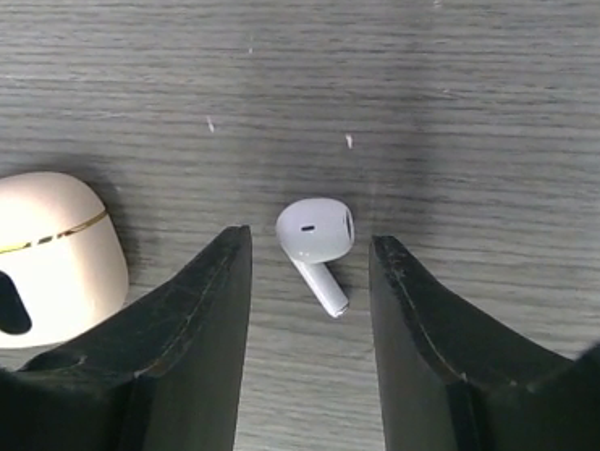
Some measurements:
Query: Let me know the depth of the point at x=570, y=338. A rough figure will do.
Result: About 15 cm
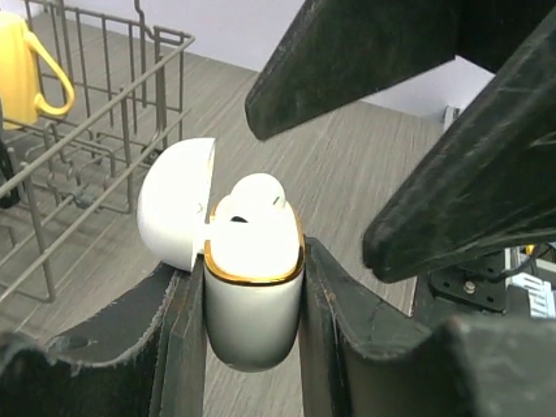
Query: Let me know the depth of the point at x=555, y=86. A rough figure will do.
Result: About 8 cm
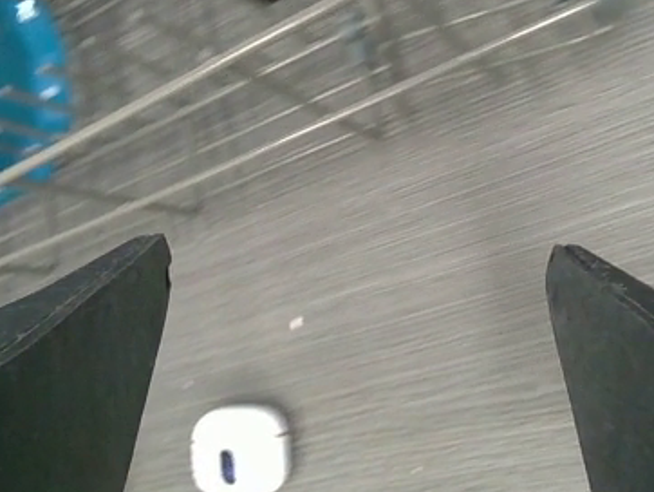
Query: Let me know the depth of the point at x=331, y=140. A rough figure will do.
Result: About 38 cm
